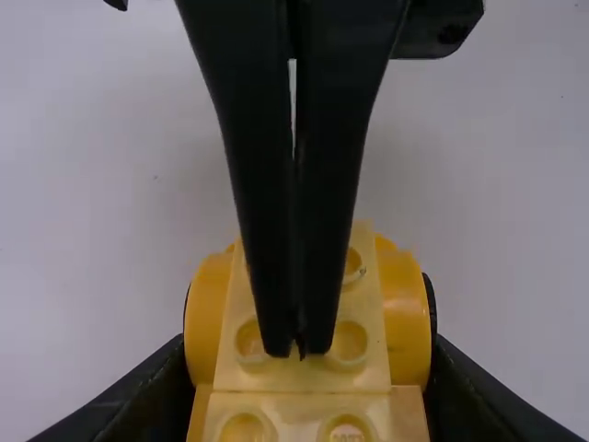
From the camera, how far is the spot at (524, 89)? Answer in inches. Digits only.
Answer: 7.1
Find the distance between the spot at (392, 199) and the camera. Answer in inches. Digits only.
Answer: 5.6
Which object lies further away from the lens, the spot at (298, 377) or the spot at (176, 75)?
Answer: spot at (176, 75)
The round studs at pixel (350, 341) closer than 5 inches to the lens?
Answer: Yep
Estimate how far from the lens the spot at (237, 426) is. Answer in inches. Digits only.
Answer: 2.4
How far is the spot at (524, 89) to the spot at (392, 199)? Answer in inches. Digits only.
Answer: 4.1
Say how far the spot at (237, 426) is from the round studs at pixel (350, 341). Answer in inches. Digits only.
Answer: 1.0
